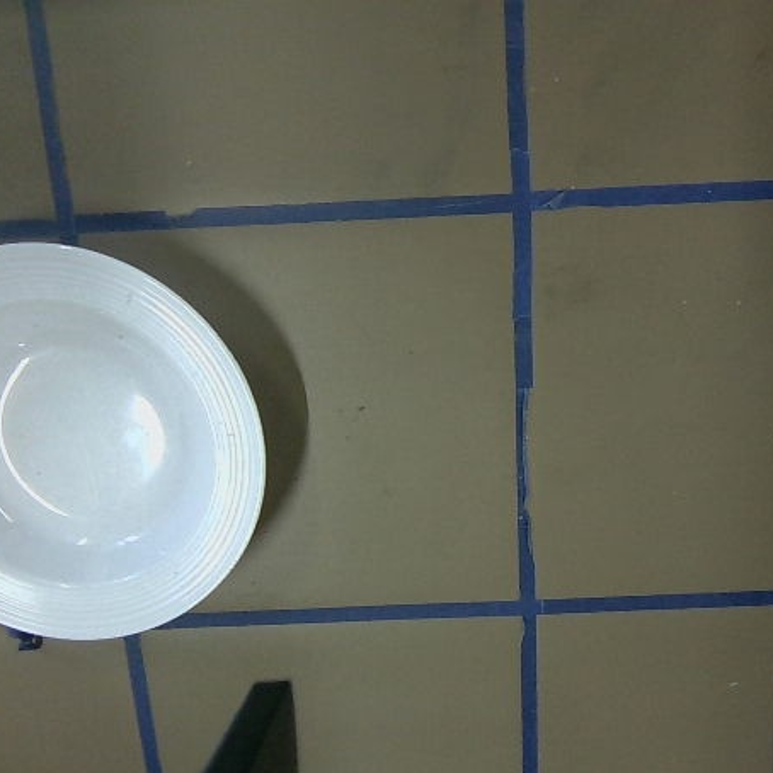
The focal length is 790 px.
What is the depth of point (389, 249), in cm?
42.9
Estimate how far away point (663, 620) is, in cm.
48.4
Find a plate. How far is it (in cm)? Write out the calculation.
Location: (85, 440)
Opposite edges: (94, 252), (94, 639)
Size in pixels = 639 - 252 = 387 px
Physical size ≈ 21.7 cm
Depth = focal length * physical size / size in pixels = 790 * 21.7 / 387 = 44.3 cm
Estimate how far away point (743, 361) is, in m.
0.44
